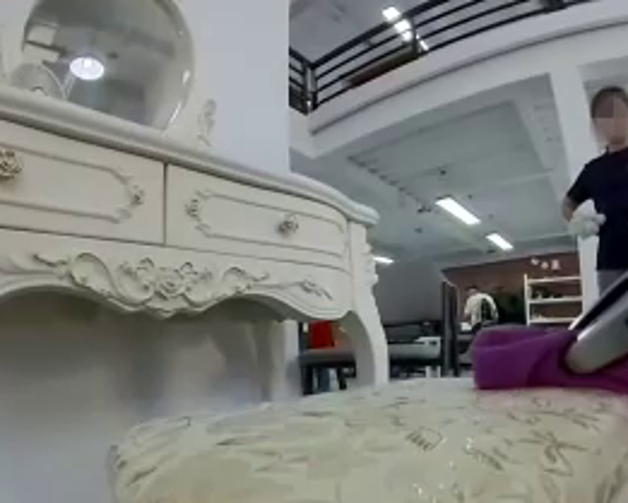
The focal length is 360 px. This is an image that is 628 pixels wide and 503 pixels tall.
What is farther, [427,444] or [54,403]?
[54,403]

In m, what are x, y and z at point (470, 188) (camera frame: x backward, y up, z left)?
(-4.915, 0.946, -2.115)

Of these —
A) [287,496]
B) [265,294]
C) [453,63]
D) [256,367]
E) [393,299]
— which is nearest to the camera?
[287,496]

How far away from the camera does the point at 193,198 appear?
54.1 centimetres

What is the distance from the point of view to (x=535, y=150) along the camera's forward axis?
3.77 metres

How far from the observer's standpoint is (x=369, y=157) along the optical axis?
14.464ft

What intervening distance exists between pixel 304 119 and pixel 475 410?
402.5 cm

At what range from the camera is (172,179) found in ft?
1.72

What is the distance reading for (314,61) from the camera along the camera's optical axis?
436.0 cm

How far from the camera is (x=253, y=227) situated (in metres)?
0.60

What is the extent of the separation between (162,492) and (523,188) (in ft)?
18.05

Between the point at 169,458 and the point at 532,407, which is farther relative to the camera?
the point at 532,407

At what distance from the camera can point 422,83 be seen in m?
3.14

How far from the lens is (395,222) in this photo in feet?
17.67

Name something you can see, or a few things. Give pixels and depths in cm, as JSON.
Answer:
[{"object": "cloth", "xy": [542, 357], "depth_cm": 22.0}]

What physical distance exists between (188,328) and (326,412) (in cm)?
80.7

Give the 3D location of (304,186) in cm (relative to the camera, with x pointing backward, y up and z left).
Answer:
(-68.4, 11.8, 1.8)

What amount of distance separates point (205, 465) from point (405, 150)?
442.5 cm
